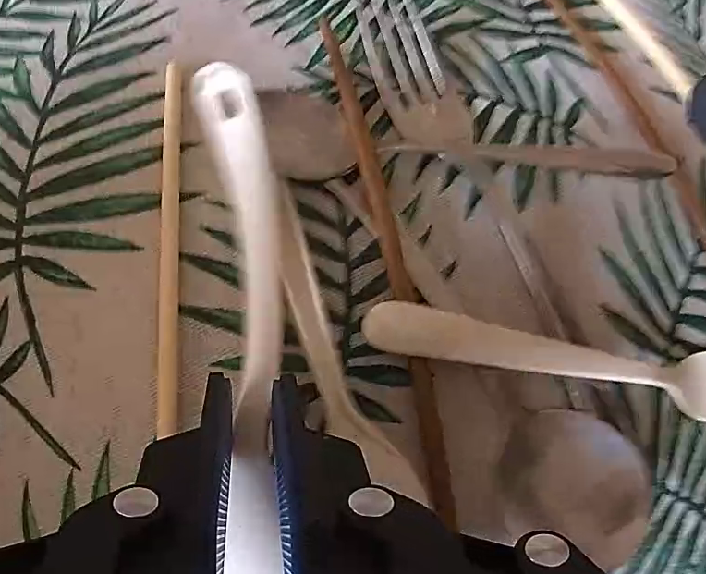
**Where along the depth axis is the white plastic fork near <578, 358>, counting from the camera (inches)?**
About 6.1 inches.

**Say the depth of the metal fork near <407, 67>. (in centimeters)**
About 19.1 centimeters.

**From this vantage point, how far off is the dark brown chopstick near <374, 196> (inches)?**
About 6.8 inches.

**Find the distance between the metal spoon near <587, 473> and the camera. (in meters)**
About 0.143 meters.

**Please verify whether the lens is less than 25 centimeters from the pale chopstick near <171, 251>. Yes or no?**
Yes.

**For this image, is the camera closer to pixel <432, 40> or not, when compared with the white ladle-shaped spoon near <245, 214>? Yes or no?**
No.

